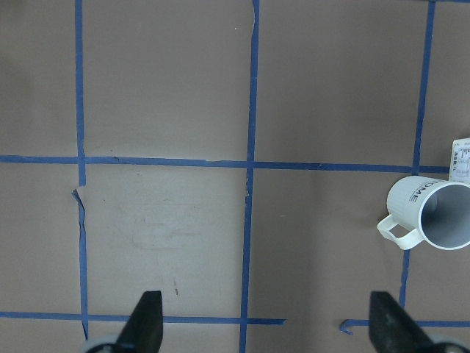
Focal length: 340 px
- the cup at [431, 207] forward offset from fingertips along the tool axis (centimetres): 33.9
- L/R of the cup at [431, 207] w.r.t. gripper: right
